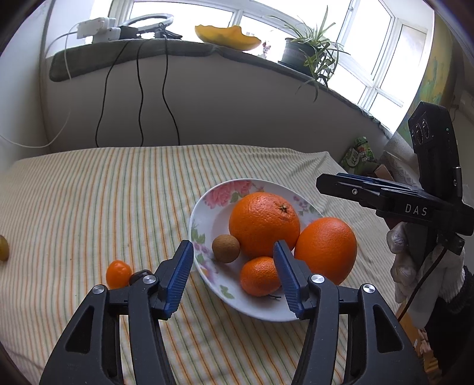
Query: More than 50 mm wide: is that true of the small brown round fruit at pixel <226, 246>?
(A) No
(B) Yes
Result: A
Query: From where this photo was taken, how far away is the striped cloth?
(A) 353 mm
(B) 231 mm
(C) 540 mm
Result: B
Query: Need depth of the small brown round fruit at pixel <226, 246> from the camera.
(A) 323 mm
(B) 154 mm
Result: B
